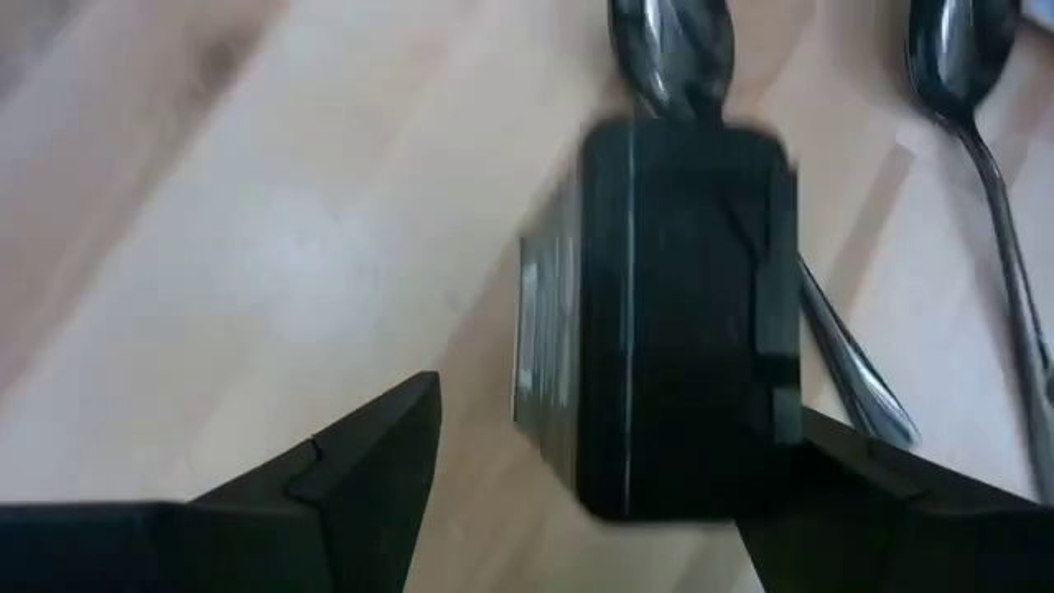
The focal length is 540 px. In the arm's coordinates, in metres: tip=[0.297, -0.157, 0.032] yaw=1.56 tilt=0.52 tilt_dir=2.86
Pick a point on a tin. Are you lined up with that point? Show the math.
Tin: at (676, 313)
Spot straight below the gripper: (579, 395)
Gap right in the image ≈ 0.002 m
Gap up in the image ≈ 0.011 m
Image right, in the arm's axes = (cos(yaw), sin(yaw)) = (cos(1.56), sin(1.56)) = (0.011, 1.000)
Image up, in the arm's axes = (-sin(yaw), cos(yaw)) = (-1.000, 0.011)
Move = gap right · image right + gap up · image up = 0.002 · (0.011, 1.000) + 0.011 · (-1.000, 0.011) = (-0.011, 0.002) m
Goal = tip + move = (0.297, -0.157) + (-0.011, 0.002) = (0.286, -0.155) m
Distance to move = √((-0.011)² + 0.002²) = 0.011 m
Lined up (within 0.02 m)? 0.011 < 0.02, so yes
